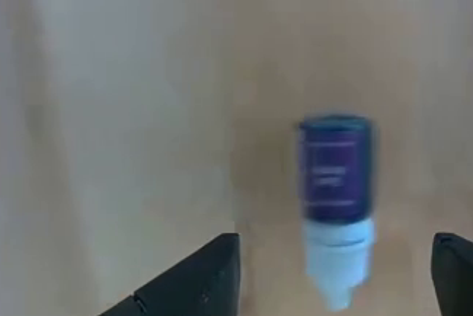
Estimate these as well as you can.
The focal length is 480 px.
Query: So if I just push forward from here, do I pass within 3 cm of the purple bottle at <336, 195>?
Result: yes
